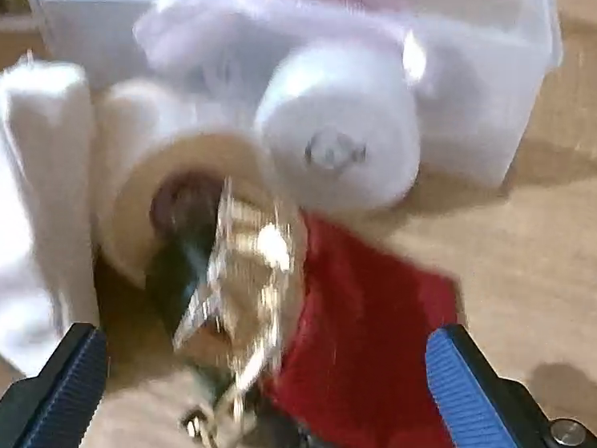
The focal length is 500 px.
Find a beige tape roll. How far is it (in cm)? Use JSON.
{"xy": [159, 133], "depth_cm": 15.3}
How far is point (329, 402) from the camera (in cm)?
11.9
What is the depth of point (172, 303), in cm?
14.8
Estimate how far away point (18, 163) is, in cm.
11.3
